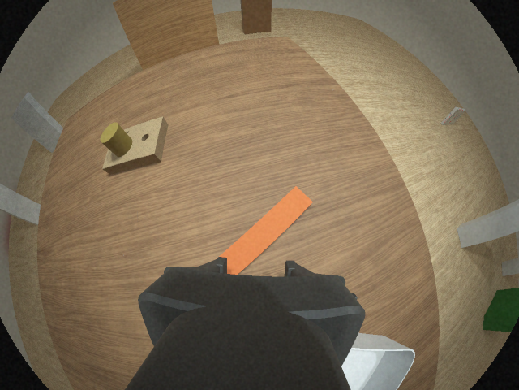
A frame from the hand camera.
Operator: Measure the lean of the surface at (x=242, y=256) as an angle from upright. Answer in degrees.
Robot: 90 degrees.
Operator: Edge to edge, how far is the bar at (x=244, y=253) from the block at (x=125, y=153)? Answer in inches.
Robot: 6in.
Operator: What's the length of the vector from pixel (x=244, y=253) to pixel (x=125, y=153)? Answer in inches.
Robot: 9in.
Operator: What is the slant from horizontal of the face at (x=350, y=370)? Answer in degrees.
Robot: 0 degrees.
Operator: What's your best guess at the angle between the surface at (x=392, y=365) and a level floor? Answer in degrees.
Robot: 90 degrees.
